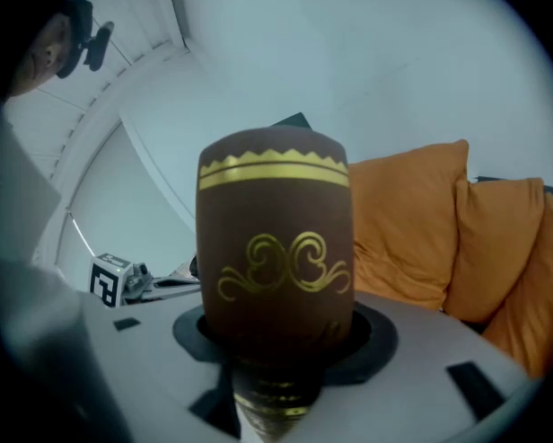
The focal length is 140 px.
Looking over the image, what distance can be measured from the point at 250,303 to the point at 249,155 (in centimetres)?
7.9

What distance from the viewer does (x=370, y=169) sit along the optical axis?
11.85 inches

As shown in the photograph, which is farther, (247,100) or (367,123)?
(247,100)

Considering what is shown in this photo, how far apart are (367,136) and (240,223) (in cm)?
68.3

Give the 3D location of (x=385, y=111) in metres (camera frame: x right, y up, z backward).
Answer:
(0.406, 0.406, -0.331)

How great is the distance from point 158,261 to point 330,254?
1.85m

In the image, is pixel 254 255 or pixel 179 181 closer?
pixel 254 255

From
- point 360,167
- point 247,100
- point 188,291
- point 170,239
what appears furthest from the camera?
point 170,239

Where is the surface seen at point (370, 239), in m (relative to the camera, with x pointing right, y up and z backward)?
(0.266, -0.053, -0.338)

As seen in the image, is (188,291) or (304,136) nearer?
(304,136)

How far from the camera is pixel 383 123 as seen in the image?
0.37m

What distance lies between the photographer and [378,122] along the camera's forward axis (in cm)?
38.4

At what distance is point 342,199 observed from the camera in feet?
0.26

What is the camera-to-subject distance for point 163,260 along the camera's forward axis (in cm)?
124.3

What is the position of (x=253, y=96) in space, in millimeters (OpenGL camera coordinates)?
(-164, 867, -731)

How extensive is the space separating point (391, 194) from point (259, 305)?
0.35 metres

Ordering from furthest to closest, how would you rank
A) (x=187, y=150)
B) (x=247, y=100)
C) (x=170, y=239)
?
1. (x=170, y=239)
2. (x=187, y=150)
3. (x=247, y=100)

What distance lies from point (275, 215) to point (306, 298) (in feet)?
0.16

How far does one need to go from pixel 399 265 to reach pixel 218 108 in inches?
57.04

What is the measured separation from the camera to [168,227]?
1163 mm

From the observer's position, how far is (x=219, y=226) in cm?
7.2

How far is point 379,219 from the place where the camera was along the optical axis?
29.7 cm

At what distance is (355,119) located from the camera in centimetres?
45.2
